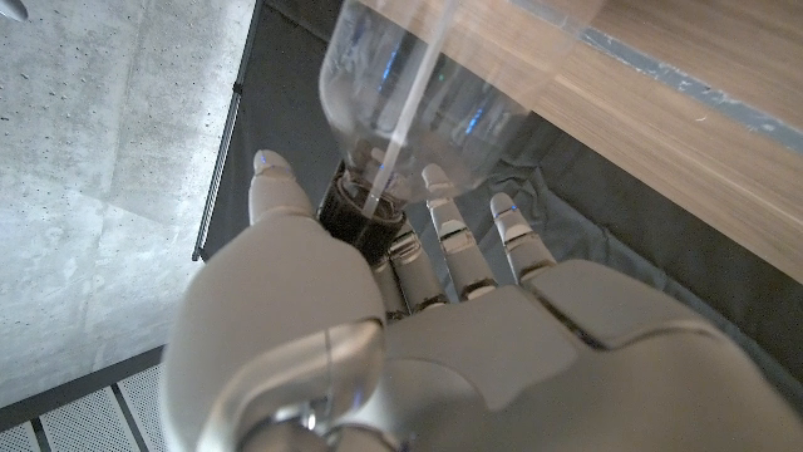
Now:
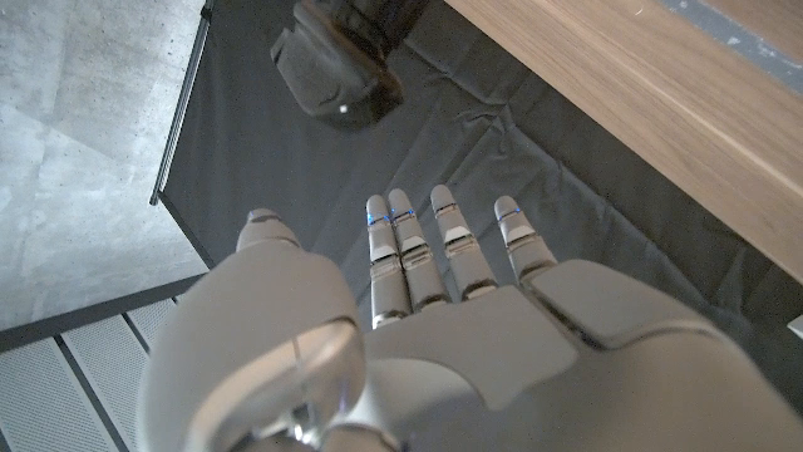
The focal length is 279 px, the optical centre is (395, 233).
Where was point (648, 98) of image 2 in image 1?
[715, 185]
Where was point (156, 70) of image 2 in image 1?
[195, 142]
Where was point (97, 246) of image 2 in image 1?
[147, 300]
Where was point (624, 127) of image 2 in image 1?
[682, 196]
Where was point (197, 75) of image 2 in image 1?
[231, 139]
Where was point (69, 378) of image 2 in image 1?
[123, 426]
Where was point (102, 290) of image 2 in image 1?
[152, 338]
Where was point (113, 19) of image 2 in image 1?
[158, 105]
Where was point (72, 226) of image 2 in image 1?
[126, 285]
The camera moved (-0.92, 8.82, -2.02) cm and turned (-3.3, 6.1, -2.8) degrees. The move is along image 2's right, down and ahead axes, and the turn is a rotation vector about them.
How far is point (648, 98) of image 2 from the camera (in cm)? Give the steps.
Same point in image 1: (715, 185)
Lens distortion: small, but non-square pixels can throw off triangulation
Depth by eye: about 29.0 cm
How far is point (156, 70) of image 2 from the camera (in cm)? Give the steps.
Same point in image 1: (195, 142)
Lens distortion: small, but non-square pixels can throw off triangulation
Depth by eye: about 81.1 cm
